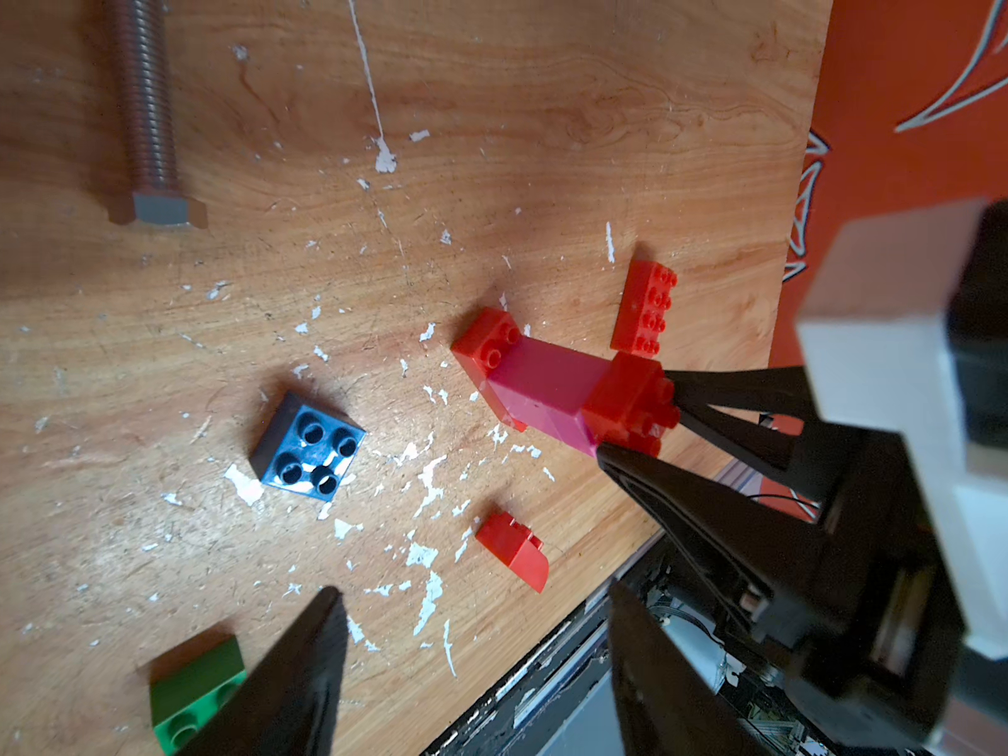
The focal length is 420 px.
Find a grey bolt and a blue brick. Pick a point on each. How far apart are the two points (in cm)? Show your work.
Grey bolt: pixel (158, 206), depth ≈ 12.0 cm
Blue brick: pixel (305, 452), depth ≈ 16.7 cm
Difference across the image ≈ 7.8 cm
Depth difference = 16.7 − 12.0 = 4.7 cm
Distance = √(difference across the image² + depth difference²) = √(7.8² + 4.7²) = 9.1 cm
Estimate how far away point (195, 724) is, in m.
0.16
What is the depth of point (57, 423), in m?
0.13
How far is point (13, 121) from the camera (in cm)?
11.4
